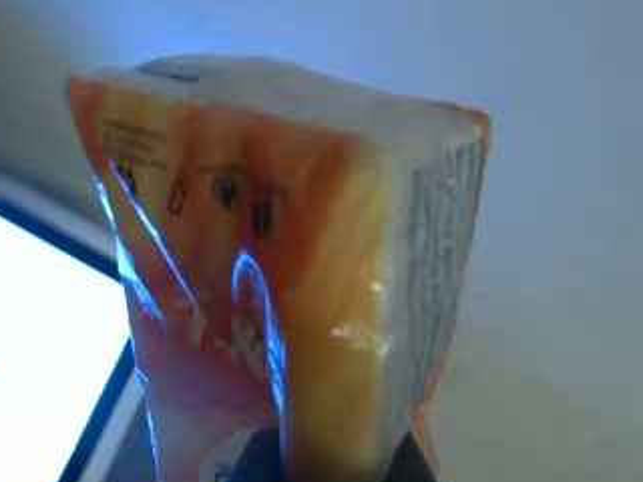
Q1. which one is more distant the spot at x=471, y=302 or the spot at x=637, y=215
1. the spot at x=471, y=302
2. the spot at x=637, y=215
A1. 1. the spot at x=471, y=302

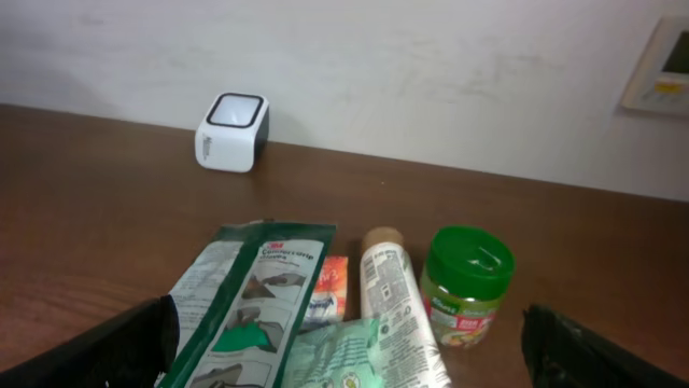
Q2. which one is more distant the spot at x=214, y=251 or the spot at x=598, y=174
1. the spot at x=214, y=251
2. the spot at x=598, y=174
A2. 2. the spot at x=598, y=174

